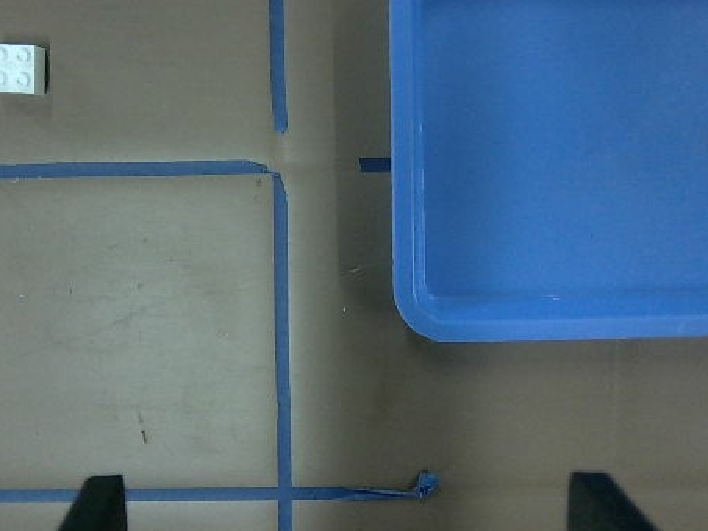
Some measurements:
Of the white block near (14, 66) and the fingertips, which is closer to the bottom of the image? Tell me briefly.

The fingertips are closer to the bottom edge than the white block near (14, 66).

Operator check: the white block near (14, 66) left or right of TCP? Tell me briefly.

Going by the photo, left.

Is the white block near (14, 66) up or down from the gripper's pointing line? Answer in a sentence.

Move up.

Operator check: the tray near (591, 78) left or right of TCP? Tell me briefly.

Going by the photo, right.

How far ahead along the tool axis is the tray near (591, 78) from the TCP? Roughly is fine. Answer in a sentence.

It's 351 mm.

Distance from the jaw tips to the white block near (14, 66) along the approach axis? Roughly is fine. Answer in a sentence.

That'd be 341 mm.

